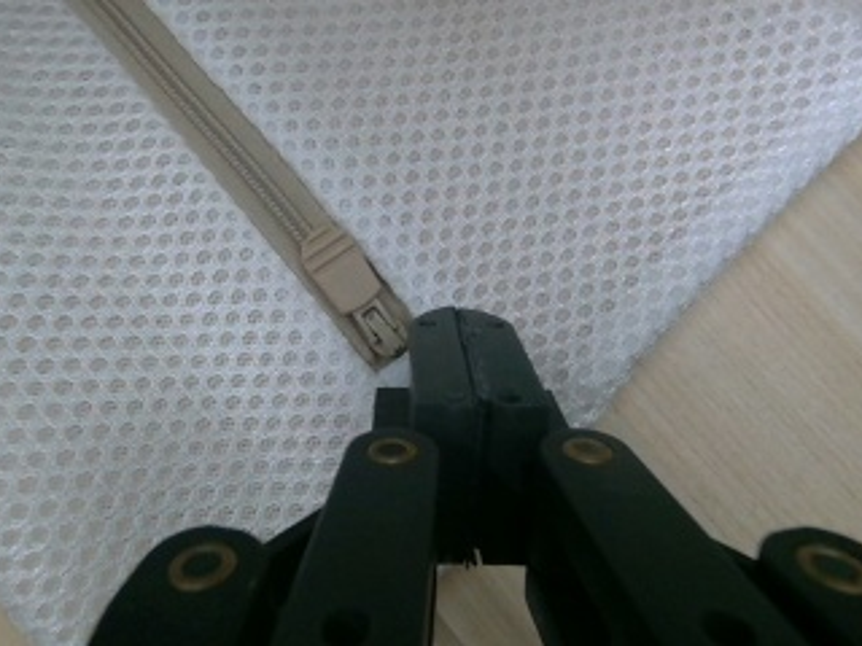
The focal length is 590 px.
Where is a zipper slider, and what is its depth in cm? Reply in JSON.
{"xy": [338, 265], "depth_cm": 10.1}
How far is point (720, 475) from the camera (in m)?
0.112
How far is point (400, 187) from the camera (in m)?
0.106
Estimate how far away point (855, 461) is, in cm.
11.2
